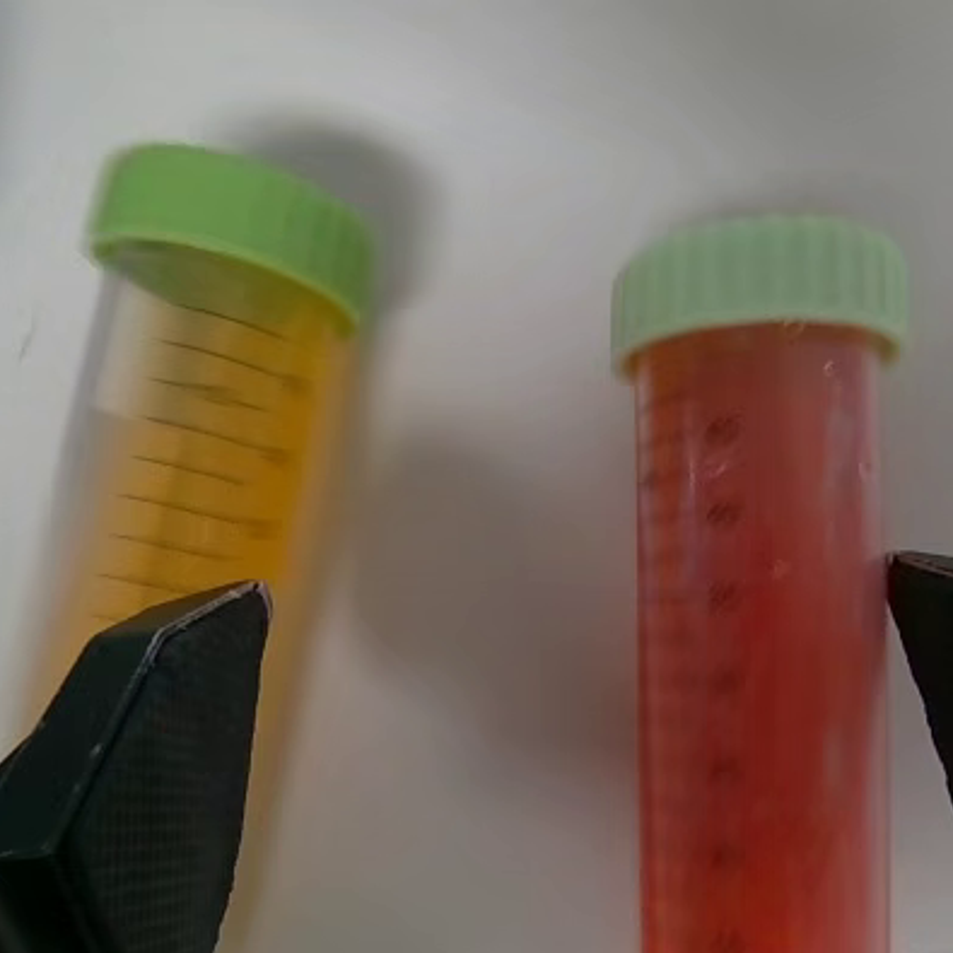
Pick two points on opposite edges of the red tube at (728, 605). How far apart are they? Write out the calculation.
Physical span ≈ 2.6 cm
Opposite edges: (638, 605), (884, 605)
Span in pixels = 884 - 638 = 246 px
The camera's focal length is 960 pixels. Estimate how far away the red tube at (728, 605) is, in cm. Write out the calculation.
Depth = focal length × physical span / span in pixels = 960 × 2.6 / 246 = 10.1 cm
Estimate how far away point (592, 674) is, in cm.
12.3
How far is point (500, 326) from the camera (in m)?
0.125
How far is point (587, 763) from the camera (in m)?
0.122
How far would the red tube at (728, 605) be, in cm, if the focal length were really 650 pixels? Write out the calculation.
Depth = focal length × physical span / span in pixels = 650 × 2.6 / 246 = 6.9 cm
